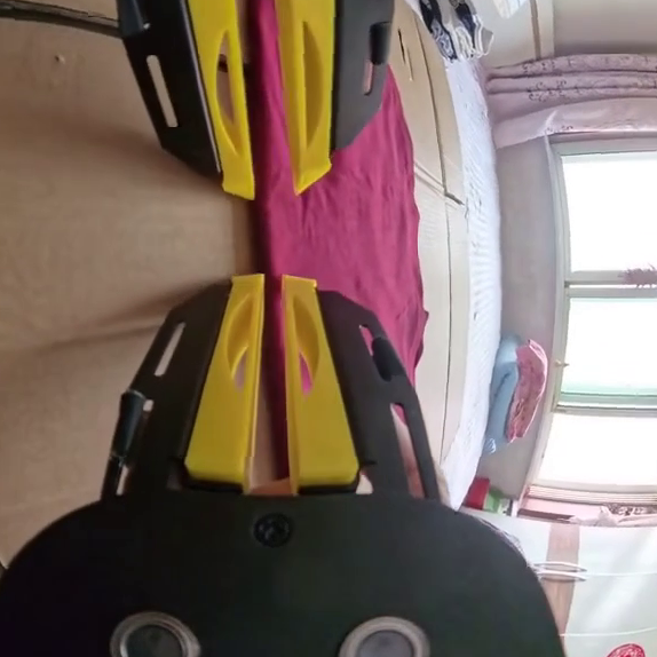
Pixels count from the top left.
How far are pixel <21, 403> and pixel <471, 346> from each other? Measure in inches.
69.3 in

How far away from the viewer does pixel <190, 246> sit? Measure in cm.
23.5 cm

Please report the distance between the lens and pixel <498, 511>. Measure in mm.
3174 mm

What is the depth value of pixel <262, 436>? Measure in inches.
12.5 in

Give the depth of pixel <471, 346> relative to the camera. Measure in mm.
1630 mm

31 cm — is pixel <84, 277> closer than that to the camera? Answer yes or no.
Yes

